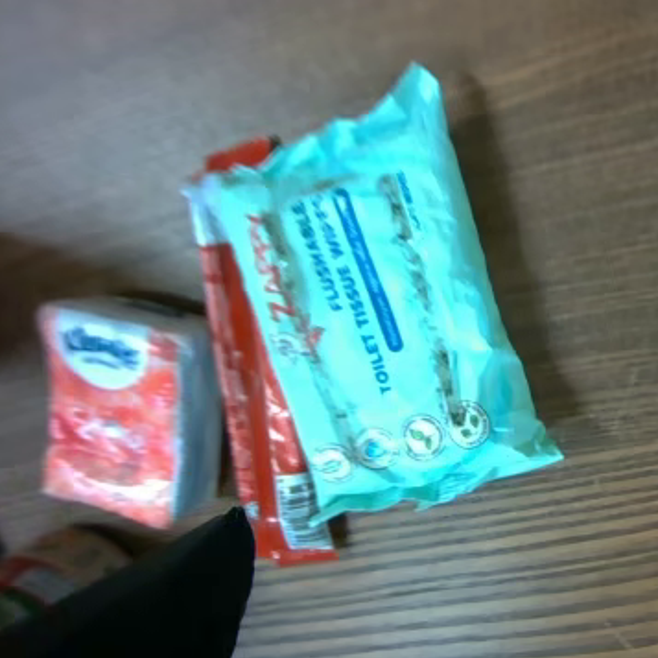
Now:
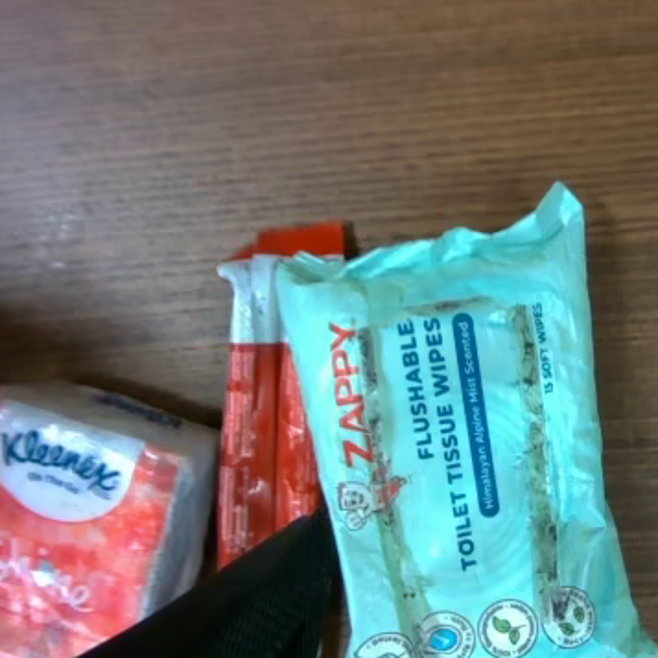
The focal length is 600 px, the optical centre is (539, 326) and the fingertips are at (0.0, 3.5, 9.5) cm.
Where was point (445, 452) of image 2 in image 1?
[351, 304]
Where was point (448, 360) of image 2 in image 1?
[337, 229]
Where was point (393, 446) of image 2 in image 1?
[309, 303]
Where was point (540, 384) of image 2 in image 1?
[414, 238]
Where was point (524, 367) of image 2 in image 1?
[396, 226]
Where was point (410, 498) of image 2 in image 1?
[329, 342]
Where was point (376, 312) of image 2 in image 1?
[279, 199]
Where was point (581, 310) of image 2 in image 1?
[447, 172]
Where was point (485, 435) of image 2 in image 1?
[379, 287]
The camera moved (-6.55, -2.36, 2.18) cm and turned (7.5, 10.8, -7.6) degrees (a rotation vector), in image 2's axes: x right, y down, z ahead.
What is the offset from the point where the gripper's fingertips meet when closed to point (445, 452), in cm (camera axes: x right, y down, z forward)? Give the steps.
Match in image 1: (351, 304)
Lens distortion: small
With the camera's turn undone = (351, 304) rotated by (-7.5, -10.8, 7.6) degrees = (217, 349)
Disparity in x = 217 - 445 = -228 px
Pixels from centre = 217 - 539 = -322 px
Depth = (focal length × move right - pixels from centre × move ahead) / disparity = (600 × (-6.55) - (-322) × 2.18) / (-228) = (-3930 - (-701.96)) / (-228) = -3228.04 / (-228) = 14.2 cm
Right of the camera = (x - centre x) × depth / focal length = (445 - 539) × 14.2 / 600 = -2.2 cm
Down from the camera = (y - centre y) × depth / focal length = (452 - 326) × 14.2 / 600 = 3.0 cm
Offset = (right, down, depth) - fingertips = (-2.2, 3.0, 14.2) - (0.0, 3.5, 9.5) = (-2.2, -0.5, 4.7) cm
Between the fingers? no
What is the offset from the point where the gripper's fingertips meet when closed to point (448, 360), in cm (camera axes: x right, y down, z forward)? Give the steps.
Match in image 1: (337, 229)
Lens distortion: small
With the camera's turn undone = (337, 229) rotated by (-7.5, -10.8, 7.6) degrees = (217, 268)
Disparity in x = 217 - 448 = -231 px
Pixels from centre = 217 - 539 = -322 px
Depth = (focal length × move right - pixels from centre × move ahead) / disparity = (600 × (-6.55) - (-322) × 2.18) / (-231) = (-3930 - (-701.96)) / (-231) = -3228.04 / (-231) = 14.0 cm
Right of the camera = (x - centre x) × depth / focal length = (448 - 539) × 14.0 / 600 = -2.1 cm
Down from the camera = (y - centre y) × depth / focal length = (360 - 326) × 14.0 / 600 = 0.8 cm
Offset = (right, down, depth) - fingertips = (-2.1, 0.8, 14.0) - (0.0, 3.5, 9.5) = (-2.1, -2.7, 4.5) cm
Between the fingers? no
